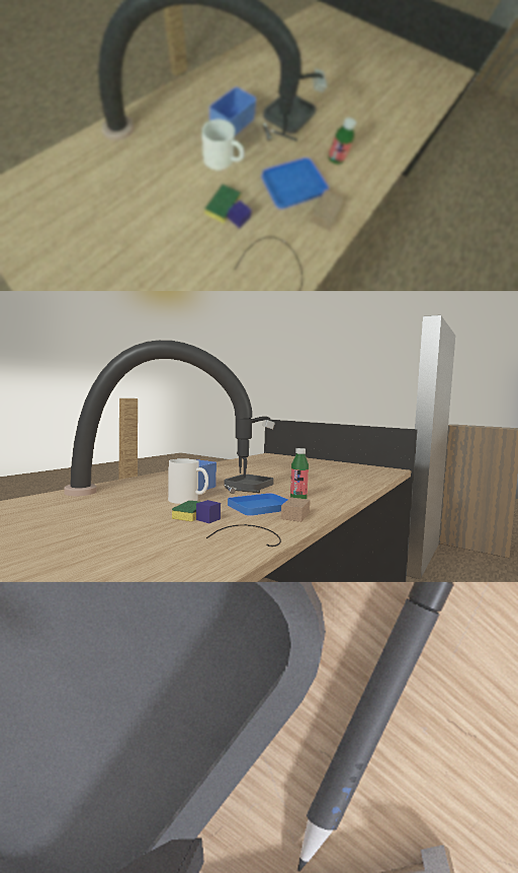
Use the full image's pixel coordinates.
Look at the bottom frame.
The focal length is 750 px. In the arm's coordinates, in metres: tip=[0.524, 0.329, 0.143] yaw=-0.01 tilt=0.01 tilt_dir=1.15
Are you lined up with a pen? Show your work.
Pen: at (374, 707)
Where the gripper would land: (371, 764)
Error right in the picture ≈ 0.002 m
Error up in the picture ≈ 0.020 m
Picture right, in the arm's axes = (cos(yaw), sin(yaw)) = (cos(-0.01), sin(-0.01)) = (1.000, -0.010)
Picture up, in the arm's axes = (-sin(yaw), cos(yaw)) = (0.010, 1.000)
Move = error right · picture right + error up · picture up = 0.002 · (1.000, -0.010) + 0.020 · (0.010, 1.000) = (0.002, 0.020) m
Target = tip + move = (0.524, 0.329) + (0.002, 0.020) = (0.526, 0.349) m
Distance to move = √(0.002² + 0.020²) = 0.02010 m
Lined up (within 0.02 m)? 0.02010 ≥ 0.02, so no
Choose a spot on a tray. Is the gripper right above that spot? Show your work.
Tray: at (77, 648)
Where the gripper would land: (371, 764)
Error right in the picture ≈ -0.081 m
Error up in the picture ≈ 0.038 m
Picture right, in the arm's axes = (cos(yaw), sin(yaw)) = (cos(-0.01), sin(-0.01)) = (1.000, -0.010)
Picture up, in the arm's axes = (-sin(yaw), cos(yaw)) = (0.010, 1.000)
Move = error right · picture right + error up · picture up = -0.081 · (1.000, -0.010) + 0.038 · (0.010, 1.000) = (-0.081, 0.039) m
Target = tip + move = (0.524, 0.329) + (-0.081, 0.039) = (0.443, 0.368) m
Distance to move = √((-0.081)² + 0.039²) = 0.090 m
Lined up (within 0.02 m)? 0.090 ≥ 0.02, so no
